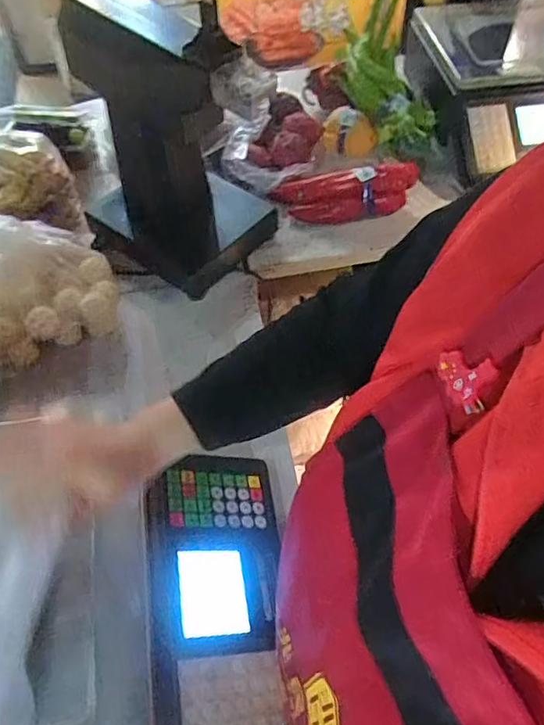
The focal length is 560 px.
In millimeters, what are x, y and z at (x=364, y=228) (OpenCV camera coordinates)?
(164, -235, 991)

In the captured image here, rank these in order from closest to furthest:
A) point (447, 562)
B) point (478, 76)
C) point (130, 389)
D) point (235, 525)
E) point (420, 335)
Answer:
point (447, 562) < point (420, 335) < point (235, 525) < point (130, 389) < point (478, 76)

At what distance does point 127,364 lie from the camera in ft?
2.811

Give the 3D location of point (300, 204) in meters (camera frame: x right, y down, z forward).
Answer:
(0.050, -0.274, 0.983)

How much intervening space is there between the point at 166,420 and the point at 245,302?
18.50 inches

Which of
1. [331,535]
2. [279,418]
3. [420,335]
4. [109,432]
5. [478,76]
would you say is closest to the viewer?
[420,335]

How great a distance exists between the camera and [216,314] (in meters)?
0.905

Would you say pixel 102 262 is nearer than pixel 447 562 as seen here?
No

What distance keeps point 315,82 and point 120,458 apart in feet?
3.163

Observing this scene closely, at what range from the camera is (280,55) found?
2405 millimetres

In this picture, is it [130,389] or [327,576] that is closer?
[327,576]

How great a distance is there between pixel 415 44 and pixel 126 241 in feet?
2.424

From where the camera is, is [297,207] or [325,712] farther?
[297,207]

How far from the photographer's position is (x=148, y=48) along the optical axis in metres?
0.668

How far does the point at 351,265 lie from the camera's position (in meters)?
0.990

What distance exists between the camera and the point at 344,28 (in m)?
2.342

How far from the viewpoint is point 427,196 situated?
1.002 metres

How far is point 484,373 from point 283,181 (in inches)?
31.83

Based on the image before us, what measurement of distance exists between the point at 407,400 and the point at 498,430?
82mm

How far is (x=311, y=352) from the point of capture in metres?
0.488

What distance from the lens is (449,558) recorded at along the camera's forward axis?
9.31 inches

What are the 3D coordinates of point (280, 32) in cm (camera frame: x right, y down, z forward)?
(3.7, -132.9, 229.5)

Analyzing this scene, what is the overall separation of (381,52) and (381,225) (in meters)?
0.349
